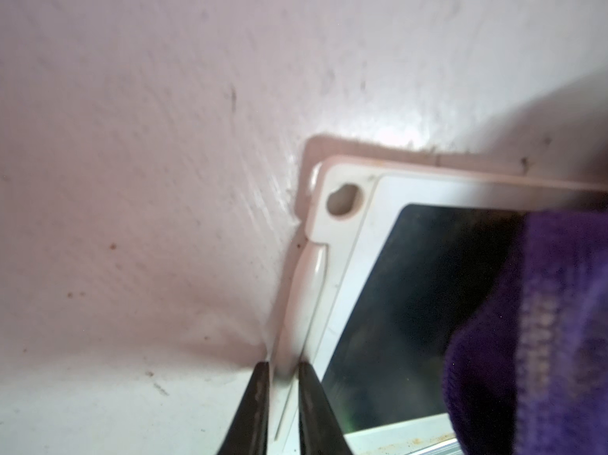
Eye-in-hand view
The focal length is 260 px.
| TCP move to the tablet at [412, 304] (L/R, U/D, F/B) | 0.045 m to the right, 0.027 m up and 0.007 m forward. |
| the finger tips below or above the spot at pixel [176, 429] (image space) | Above. |
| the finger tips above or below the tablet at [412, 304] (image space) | Below. |
